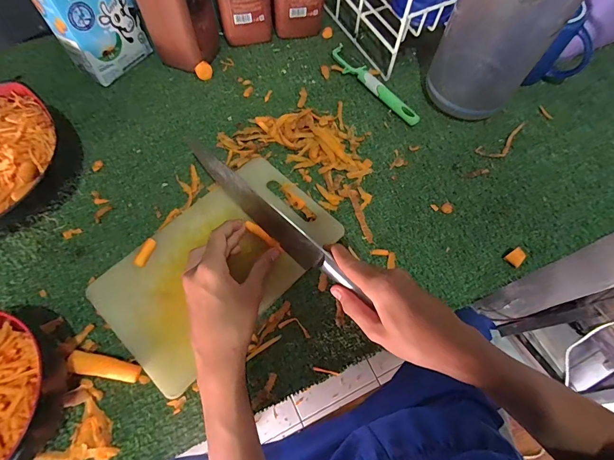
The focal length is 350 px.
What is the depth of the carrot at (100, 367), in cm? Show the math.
Endpoints: (67, 360), (140, 373)
Real size ≈ 7.0 cm
Size in pixels = √((140 - 67)² + (373 - 360)²) = 74 px
Distance from the camera = focal length × real size / size in pixels = 350 × 7.0 / 74 = 33.1 cm
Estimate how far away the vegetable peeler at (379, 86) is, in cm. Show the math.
Endpoints: (332, 49), (414, 125)
Real size ≈ 16.0 cm
Size in pixels = √((414 - 332)² + (125 - 49)²) = 112 px
Distance from the camera = focal length × real size / size in pixels = 350 × 16.0 / 112 = 50.0 cm
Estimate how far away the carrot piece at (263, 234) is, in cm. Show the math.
Endpoints: (245, 221), (279, 246)
Real size ≈ 4.6 cm
Size in pixels = √((279 - 245)² + (246 - 221)²) = 42 px
Distance from the camera = focal length × real size / size in pixels = 350 × 4.6 / 42 = 38.3 cm
